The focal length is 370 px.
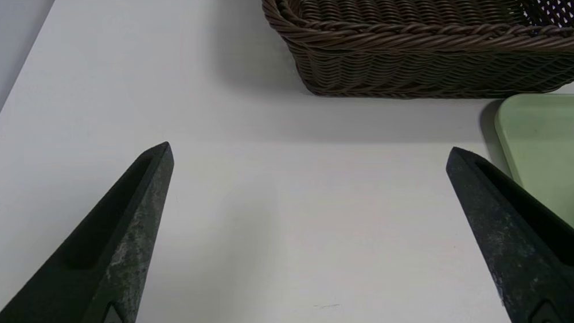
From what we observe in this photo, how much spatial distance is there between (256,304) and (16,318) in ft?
0.632

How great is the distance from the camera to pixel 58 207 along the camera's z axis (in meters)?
0.273

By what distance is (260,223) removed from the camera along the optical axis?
10.63 inches

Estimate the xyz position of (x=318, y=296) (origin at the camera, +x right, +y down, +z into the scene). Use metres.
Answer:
(0.021, 0.090, 0.244)

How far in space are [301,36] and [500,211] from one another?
174mm

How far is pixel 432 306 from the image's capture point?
242 mm

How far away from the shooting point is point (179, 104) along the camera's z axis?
32.7 centimetres

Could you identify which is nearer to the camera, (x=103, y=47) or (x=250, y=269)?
(x=250, y=269)

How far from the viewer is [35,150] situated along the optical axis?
0.299 metres

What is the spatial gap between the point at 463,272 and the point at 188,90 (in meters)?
0.267

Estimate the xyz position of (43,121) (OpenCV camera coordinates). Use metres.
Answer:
(-0.210, -0.034, 0.314)

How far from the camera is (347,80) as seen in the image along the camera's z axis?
0.996 feet

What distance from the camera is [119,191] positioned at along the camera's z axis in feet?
0.310

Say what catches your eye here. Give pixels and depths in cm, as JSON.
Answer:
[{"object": "dark basket", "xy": [429, 29], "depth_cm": 23.6}]

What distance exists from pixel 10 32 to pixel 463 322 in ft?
1.462

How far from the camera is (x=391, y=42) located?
0.233 metres

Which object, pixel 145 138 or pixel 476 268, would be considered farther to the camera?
pixel 145 138

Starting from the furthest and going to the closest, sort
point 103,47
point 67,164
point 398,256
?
point 103,47, point 67,164, point 398,256
